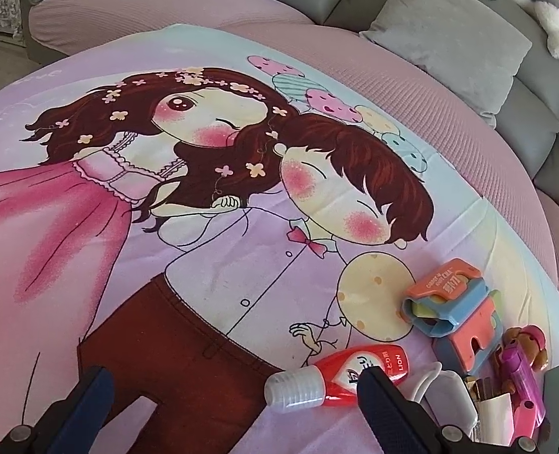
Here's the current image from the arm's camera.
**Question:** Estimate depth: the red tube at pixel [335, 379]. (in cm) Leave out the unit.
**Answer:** 12.1

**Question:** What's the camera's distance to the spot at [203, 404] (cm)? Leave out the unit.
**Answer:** 11.0

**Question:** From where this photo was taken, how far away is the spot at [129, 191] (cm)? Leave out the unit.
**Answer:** 16.4

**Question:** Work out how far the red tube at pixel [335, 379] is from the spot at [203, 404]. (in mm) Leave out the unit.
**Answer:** 59

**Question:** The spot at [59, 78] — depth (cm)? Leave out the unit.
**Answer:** 21.3

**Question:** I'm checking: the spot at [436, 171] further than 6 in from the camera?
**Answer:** Yes

